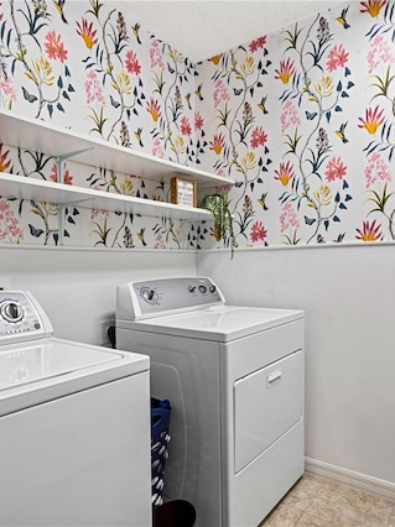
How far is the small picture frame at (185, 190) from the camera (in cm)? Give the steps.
Endpoints: (183, 178), (183, 206)
True size ≈ 15.5 cm
Size in the image = 206 − 178 = 28 px
Focal length ≈ 380 px
Depth = focal length × true size ÷ size in the image = 380 × 15.5 ÷ 28 = 210.4 cm
